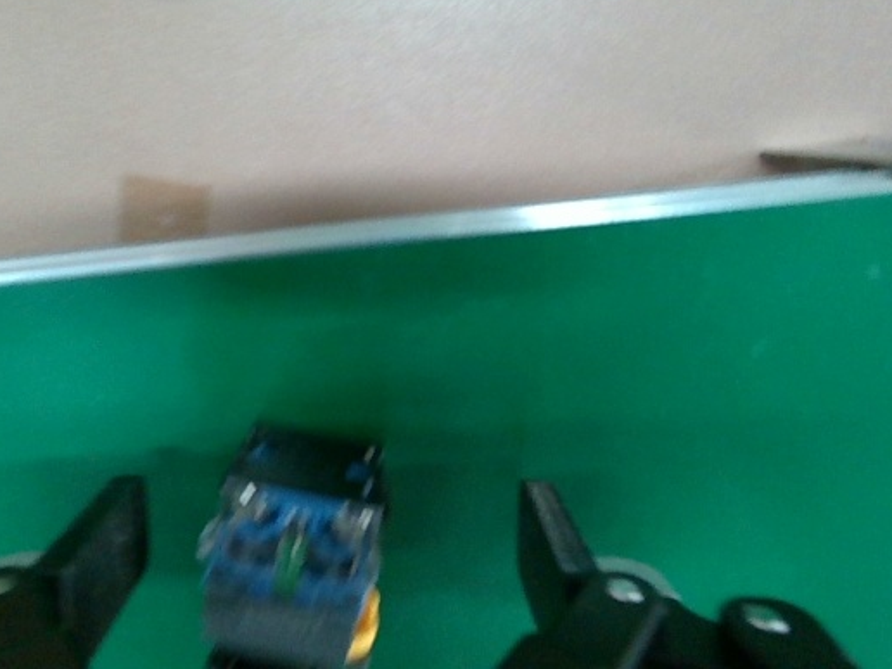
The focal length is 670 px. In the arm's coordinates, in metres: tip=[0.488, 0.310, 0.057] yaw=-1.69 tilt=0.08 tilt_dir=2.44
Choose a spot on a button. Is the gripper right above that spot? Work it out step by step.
Button: at (289, 552)
Where the gripper would land: (338, 500)
Error right in the picture ≈ -0.007 m
Error up in the picture ≈ 0.005 m, ignoring height (the point only appears below the landing spot because of the viewpoint)
Picture right, in the arm's axes = (cos(yaw), sin(yaw)) = (cos(-1.69), sin(-1.69)) = (-0.119, -0.993)
Picture up, in the arm's axes = (-sin(yaw), cos(yaw)) = (0.993, -0.119)
Move = error right · picture right + error up · picture up = -0.007 · (-0.119, -0.993) + 0.005 · (0.993, -0.119) = (0.006, 0.006) m
Target = tip + move = (0.488, 0.310) + (0.006, 0.006) = (0.494, 0.316) m
Distance to move = √(0.006² + 0.006²) = 0.008 m
Lined up (within 0.02 m)? 0.008 < 0.02, so yes
